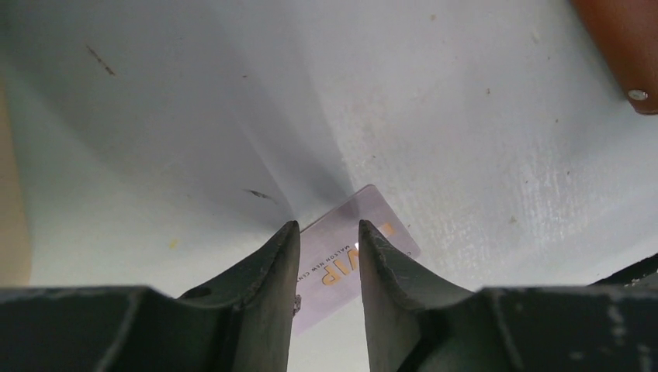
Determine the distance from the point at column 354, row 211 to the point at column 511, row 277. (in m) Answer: Looks like 0.117 metres.
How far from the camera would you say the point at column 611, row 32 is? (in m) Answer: Looks like 0.125 metres.
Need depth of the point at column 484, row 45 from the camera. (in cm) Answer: Roughly 13.1 centimetres from the viewpoint.
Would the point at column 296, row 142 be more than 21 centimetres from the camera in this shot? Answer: nope
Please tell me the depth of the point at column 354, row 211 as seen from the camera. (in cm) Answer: Roughly 15.5 centimetres from the viewpoint.
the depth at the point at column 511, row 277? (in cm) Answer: Estimated at 20.0 centimetres.
